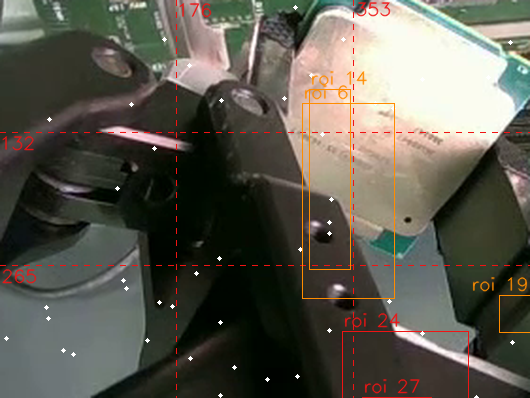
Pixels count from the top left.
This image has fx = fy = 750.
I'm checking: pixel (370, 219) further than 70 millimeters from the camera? yes
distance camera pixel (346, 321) roughly 80 millimeters
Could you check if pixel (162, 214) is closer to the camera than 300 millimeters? yes
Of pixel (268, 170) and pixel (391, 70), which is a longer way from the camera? pixel (391, 70)
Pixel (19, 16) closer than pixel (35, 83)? no
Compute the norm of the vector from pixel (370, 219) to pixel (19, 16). roughly 149 millimeters
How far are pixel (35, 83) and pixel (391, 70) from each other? roughly 69 millimeters
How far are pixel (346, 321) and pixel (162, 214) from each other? roughly 47 millimeters
